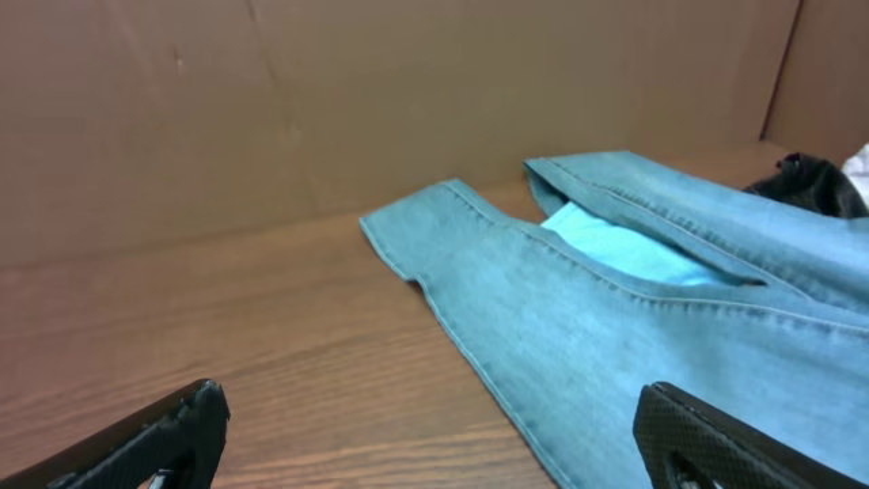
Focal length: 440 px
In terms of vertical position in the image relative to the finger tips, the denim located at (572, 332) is further up.
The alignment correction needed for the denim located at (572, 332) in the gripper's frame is 12.2 centimeters to the right and 15.9 centimeters down.
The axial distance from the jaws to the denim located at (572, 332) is 24.6 centimeters.
